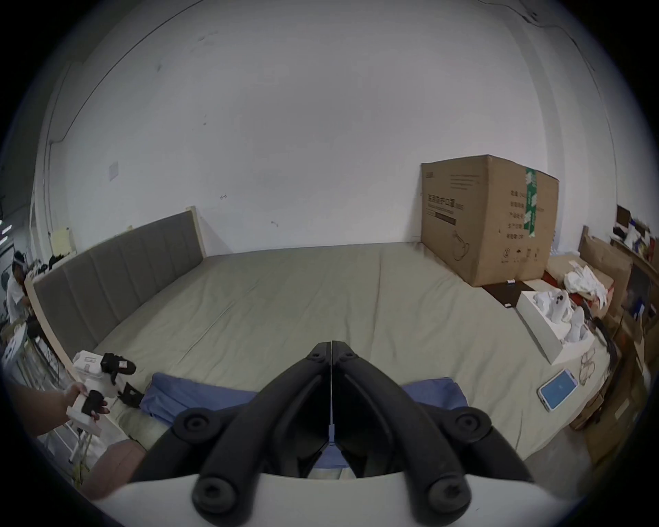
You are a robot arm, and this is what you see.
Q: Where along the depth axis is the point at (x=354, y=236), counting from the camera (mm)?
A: Close to 1193 mm.
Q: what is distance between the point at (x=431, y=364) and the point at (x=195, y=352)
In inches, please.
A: 23.7 in
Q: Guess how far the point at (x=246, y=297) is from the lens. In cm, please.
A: It's 68.5 cm away.
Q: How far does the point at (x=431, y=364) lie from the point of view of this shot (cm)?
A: The depth is 36.1 cm.
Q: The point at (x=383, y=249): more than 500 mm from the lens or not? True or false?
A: True.
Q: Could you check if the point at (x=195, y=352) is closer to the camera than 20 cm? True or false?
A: False.
